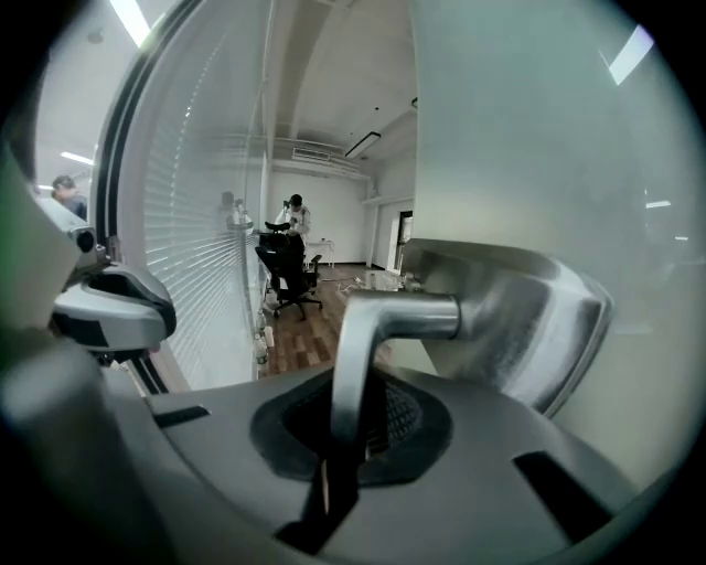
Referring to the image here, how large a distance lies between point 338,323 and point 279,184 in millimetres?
4097

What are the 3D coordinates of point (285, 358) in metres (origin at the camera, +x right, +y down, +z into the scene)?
(-0.596, 0.694, 1.307)

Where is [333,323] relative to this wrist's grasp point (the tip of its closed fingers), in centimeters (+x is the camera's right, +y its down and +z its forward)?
(-23.4, 49.3, 183.1)

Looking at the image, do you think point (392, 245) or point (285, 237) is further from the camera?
point (392, 245)

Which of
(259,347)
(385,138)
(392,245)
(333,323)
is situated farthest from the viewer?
(392,245)

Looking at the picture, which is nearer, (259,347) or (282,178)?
(259,347)

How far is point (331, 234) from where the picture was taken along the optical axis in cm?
486.4

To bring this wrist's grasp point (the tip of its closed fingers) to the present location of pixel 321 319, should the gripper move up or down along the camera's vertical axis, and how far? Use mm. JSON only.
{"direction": "down", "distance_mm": 463}

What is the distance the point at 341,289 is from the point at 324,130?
3510 mm

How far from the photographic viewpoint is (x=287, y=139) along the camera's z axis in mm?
3062

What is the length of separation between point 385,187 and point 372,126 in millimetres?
1822

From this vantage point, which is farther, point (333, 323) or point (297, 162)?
point (297, 162)

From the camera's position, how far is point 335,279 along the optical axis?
3668 millimetres

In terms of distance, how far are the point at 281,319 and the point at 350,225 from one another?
384.5cm

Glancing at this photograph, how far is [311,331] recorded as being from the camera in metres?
1.75

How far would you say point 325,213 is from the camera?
183.09 inches

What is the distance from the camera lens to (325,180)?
439.7cm

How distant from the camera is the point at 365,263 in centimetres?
551.1

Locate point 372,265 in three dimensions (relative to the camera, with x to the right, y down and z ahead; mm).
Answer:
(591, -410, 5314)

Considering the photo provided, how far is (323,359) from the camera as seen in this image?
4.424ft

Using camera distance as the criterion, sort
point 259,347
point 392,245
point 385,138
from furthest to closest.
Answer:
point 392,245, point 385,138, point 259,347

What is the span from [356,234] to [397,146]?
2738mm

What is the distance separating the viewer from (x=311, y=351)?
4.695 feet

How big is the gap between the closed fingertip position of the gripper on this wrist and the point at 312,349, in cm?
153.8

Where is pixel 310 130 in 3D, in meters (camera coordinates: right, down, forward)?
(-0.969, -3.297, 2.951)

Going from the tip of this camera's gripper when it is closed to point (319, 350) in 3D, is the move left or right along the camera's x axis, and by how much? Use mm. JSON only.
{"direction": "left", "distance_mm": 312}

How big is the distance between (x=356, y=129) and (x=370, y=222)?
8.836 feet
